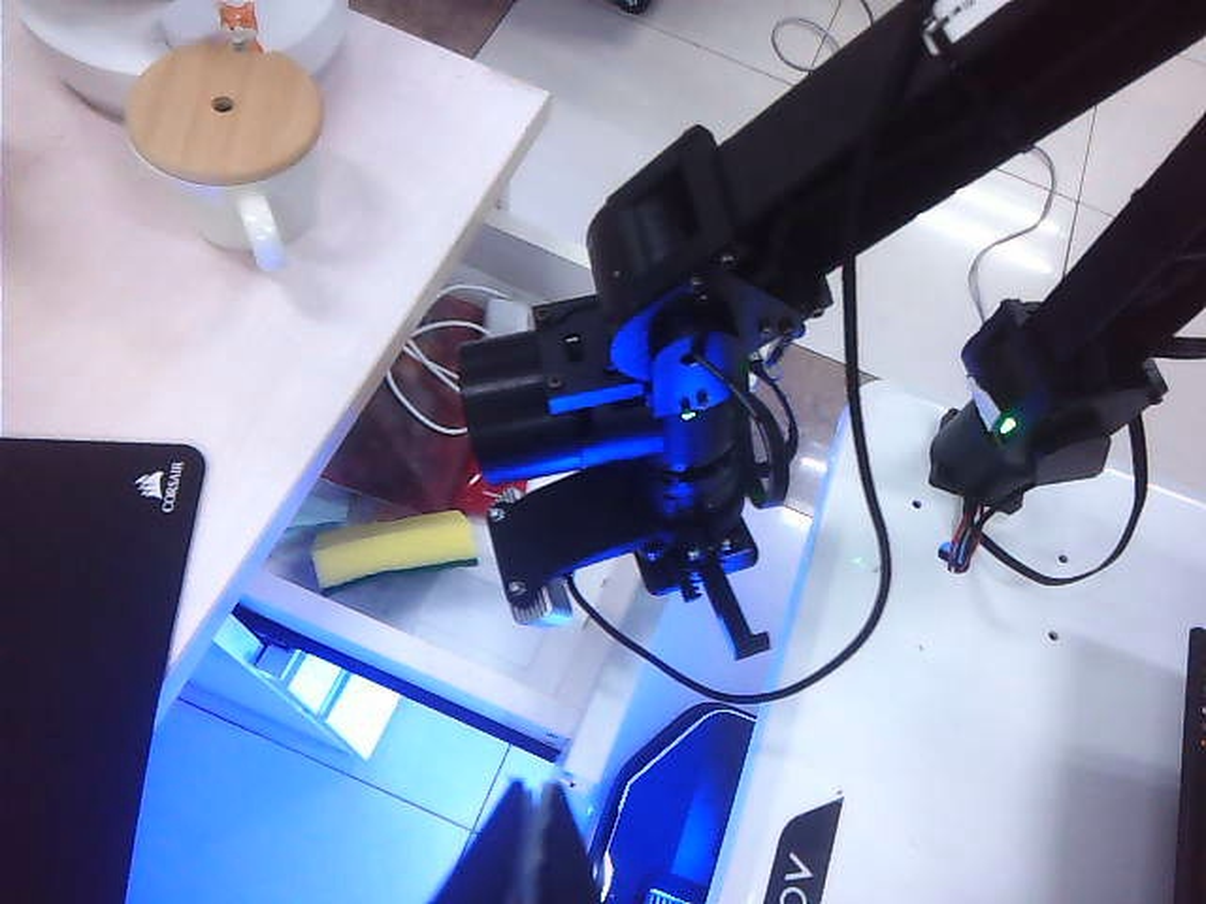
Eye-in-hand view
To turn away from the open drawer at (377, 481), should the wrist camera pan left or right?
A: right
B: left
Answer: A
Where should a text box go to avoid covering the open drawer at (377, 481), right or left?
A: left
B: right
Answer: B
